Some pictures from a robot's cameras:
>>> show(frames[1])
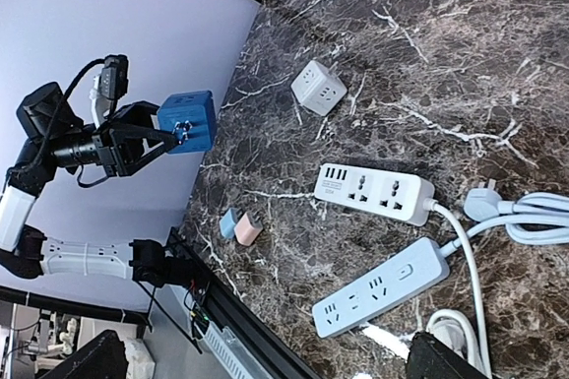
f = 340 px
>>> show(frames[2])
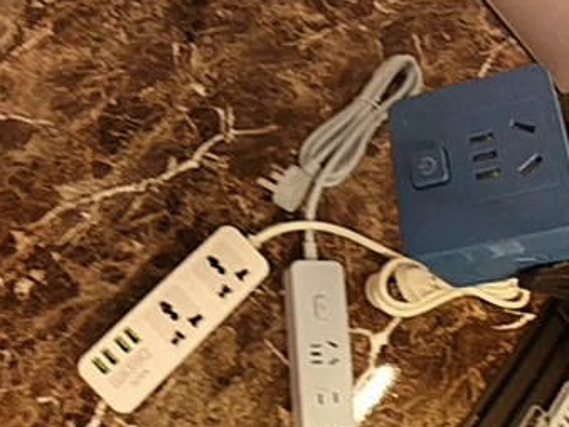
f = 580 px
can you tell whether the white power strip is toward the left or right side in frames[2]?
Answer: left
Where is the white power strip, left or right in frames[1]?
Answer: right
